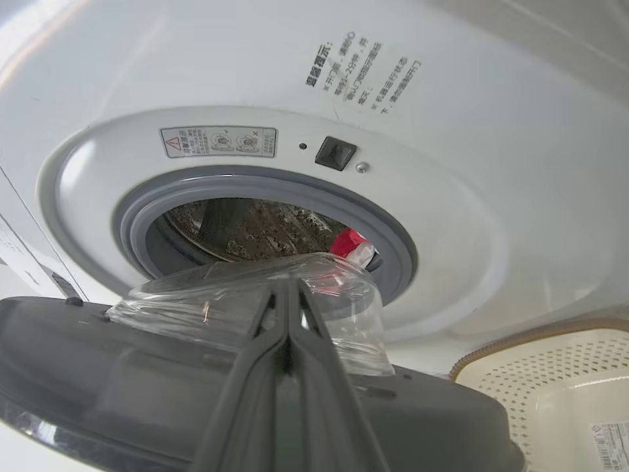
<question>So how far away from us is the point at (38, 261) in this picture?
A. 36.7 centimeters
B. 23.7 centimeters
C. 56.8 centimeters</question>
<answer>A</answer>
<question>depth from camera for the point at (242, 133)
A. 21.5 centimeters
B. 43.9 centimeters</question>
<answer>A</answer>
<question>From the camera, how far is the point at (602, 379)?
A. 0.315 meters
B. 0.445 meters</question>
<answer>B</answer>
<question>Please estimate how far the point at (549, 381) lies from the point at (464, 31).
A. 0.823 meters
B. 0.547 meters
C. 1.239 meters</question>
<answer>B</answer>
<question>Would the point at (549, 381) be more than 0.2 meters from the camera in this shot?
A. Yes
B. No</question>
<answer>A</answer>
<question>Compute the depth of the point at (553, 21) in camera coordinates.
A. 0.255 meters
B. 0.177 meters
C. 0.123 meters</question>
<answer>B</answer>
